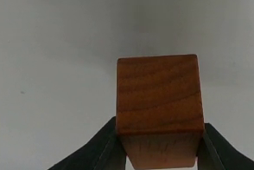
Operator: Test: the reddish-brown cube at column 158, row 108 width greater than 0.07 m? Write 1 for yes and 0 for no.
Robot: 0
